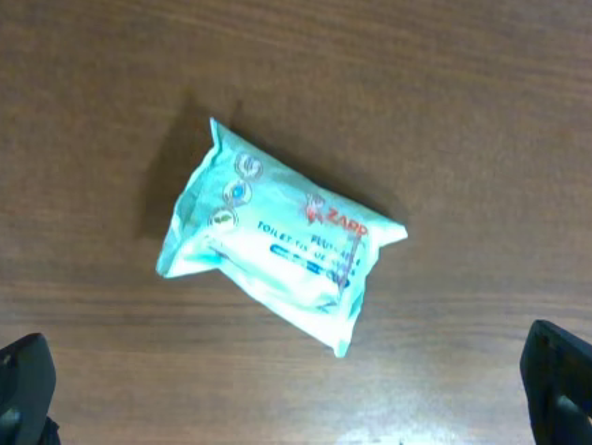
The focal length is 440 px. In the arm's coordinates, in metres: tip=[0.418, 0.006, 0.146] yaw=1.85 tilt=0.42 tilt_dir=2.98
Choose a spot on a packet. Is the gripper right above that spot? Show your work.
Packet: at (263, 227)
Where the gripper would land: (226, 250)
Offset right in the image ≈ 0.018 m
Offset up in the image ≈ 0.012 m
Image right, in the arm's axes = (cos(yaw), sin(yaw)) = (cos(1.85), sin(1.85)) = (-0.276, 0.961)
Image up, in the arm's axes = (-sin(yaw), cos(yaw)) = (-0.961, -0.276)
Move = offset right × image right + offset up × image up = 0.018 × (-0.276, 0.961) + 0.012 × (-0.961, -0.276) = (-0.017, 0.014) m
Goal = tip + move = (0.418, 0.006) + (-0.017, 0.014) = (0.401, 0.020) m
Length of the move = √((-0.017)² + 0.014²) = 0.022 m
Lined up (within 0.02 m)? 0.022 ≥ 0.02, so no
